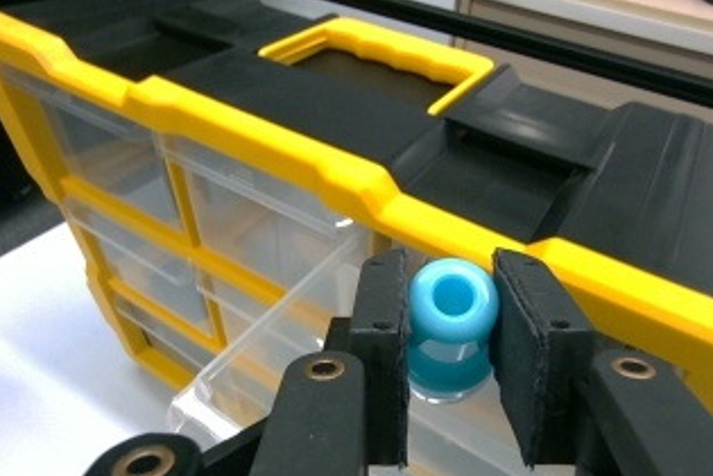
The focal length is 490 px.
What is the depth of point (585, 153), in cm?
20.7
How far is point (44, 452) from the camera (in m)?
0.403
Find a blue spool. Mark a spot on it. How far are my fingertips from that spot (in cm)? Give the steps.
Where the fingertips would meet: pixel (447, 298), depth ≈ 11.2 cm
Blue spool: pixel (453, 300), depth ≈ 9.8 cm
Ahead = object depth - fingertip depth = 9.8 - 11.2 = -1.4 cm
Right of the fingertips ≈ 0.0 cm
Down from the fingertips ≈ -0.1 cm
Distance = sqrt(ahead^2 + right^2 + down^2) = sqrt((-1.4)^2 + 0.0^2 + (-0.1)^2) = 1.4 cm
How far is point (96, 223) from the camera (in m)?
0.323
